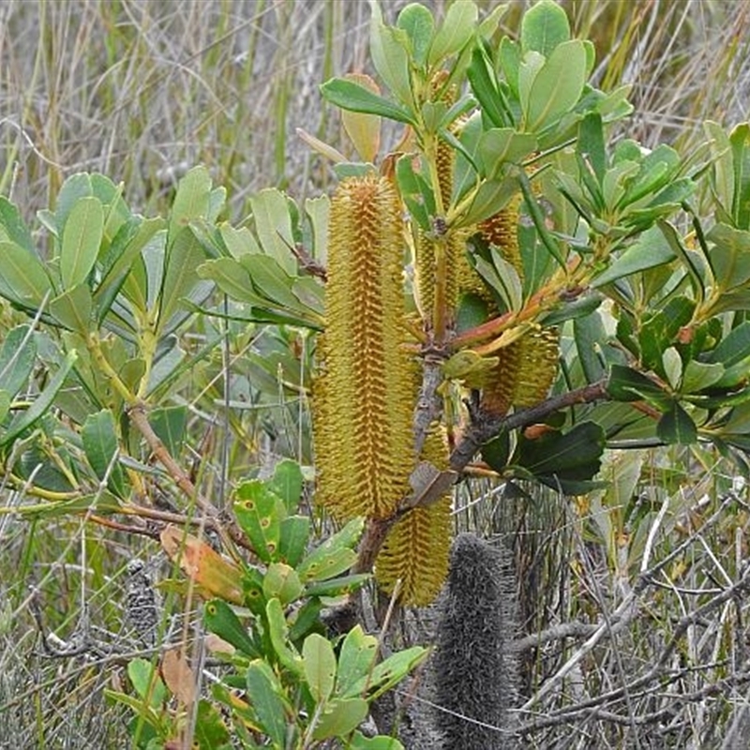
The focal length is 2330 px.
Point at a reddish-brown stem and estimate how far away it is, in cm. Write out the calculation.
Pixel: (468, 454)
Endpoints: (353, 570), (603, 381)
Apparent span = sqrt((603 - 353)**2 + (570 - 381)**2) = 313 px
Real span ~ 15.7 cm
Depth = focal length * real span / apparent span = 2330 * 15.7 / 313 = 116.9 cm
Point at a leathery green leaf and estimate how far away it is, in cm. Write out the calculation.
Pixel: (81, 241)
Endpoints: (69, 289), (92, 197)
Apparent span = sqrt((92 - 69)**2 + (289 - 197)**2) = 95 px
Real span ~ 4.7 cm
Depth = focal length * real span / apparent span = 2330 * 4.7 / 95 = 115.3 cm
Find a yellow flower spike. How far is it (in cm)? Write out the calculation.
Pixel: (364, 358)
Endpoints: (361, 513), (367, 178)
Apparent span = sqrt((367 - 361)**2 + (513 - 178)**2) = 335 px
Real span ~ 16.2 cm
Depth = focal length * real span / apparent span = 2330 * 16.2 / 335 = 112.7 cm
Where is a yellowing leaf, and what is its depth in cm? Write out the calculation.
Pixel: (363, 123)
Endpoints: (359, 73), (366, 160)
Apparent span = sqrt((366 - 359)**2 + (160 - 73)**2) = 87 px
Real span ~ 4.7 cm
Depth = focal length * real span / apparent span = 2330 * 4.7 / 87 = 125.9 cm
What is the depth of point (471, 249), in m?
1.169
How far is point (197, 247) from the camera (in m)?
1.201
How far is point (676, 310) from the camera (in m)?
1.152
